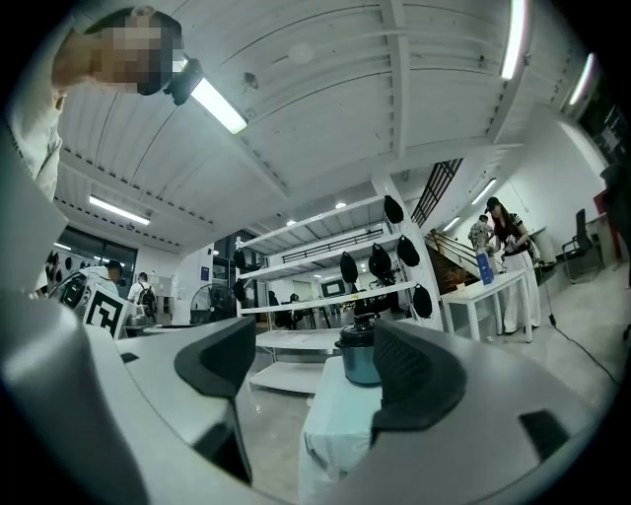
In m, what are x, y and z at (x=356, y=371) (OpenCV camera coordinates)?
(0.170, 0.477, 0.473)

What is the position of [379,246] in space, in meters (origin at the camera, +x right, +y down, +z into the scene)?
(0.562, -0.024, 1.200)

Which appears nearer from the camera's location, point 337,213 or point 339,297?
point 339,297

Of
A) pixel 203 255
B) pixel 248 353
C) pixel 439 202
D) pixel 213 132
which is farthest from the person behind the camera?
pixel 203 255

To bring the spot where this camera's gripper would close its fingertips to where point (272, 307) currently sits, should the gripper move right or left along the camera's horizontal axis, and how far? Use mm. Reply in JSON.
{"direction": "left", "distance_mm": 417}

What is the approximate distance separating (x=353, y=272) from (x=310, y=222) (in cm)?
71.2

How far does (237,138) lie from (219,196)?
49.96 inches

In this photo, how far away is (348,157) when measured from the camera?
2040 mm

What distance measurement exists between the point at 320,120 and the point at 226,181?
1.66m

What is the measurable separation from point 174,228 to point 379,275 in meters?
4.32

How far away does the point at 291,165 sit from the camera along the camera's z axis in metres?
2.05

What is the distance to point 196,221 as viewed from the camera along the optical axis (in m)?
2.72

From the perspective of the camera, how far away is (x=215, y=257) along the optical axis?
511.5 cm

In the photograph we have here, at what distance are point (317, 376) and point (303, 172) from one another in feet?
9.24

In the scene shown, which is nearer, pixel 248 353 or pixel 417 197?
pixel 248 353

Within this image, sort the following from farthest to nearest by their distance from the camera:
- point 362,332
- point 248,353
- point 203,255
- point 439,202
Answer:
point 203,255 > point 439,202 > point 362,332 > point 248,353

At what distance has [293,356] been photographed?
194.9 cm

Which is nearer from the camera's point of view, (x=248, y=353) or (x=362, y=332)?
(x=248, y=353)

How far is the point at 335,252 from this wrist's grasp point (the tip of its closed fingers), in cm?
129.3

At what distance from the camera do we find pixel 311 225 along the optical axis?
1702 millimetres

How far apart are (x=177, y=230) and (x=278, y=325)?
11.084 feet

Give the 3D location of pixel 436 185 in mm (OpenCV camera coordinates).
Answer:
(3973, -2028, 3775)

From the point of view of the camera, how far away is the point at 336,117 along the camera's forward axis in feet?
4.70

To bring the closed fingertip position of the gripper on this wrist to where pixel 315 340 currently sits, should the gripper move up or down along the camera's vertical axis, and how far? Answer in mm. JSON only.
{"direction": "down", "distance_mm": 863}

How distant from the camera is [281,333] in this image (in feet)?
5.89

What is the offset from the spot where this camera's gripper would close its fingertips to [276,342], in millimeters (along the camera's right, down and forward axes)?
(-372, 934, 1290)

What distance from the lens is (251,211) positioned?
287.5 centimetres
